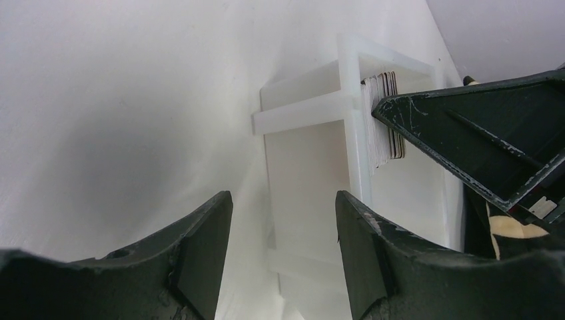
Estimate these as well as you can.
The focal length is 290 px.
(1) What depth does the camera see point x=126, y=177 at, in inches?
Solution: 5.4 inches.
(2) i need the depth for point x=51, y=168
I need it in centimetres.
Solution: 11.8 centimetres.
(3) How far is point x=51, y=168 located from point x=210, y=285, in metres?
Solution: 0.082 metres.
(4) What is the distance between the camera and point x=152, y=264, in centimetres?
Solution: 6.2 centimetres.
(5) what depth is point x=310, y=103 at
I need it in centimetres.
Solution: 15.5 centimetres.
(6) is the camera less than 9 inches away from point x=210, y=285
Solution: Yep.
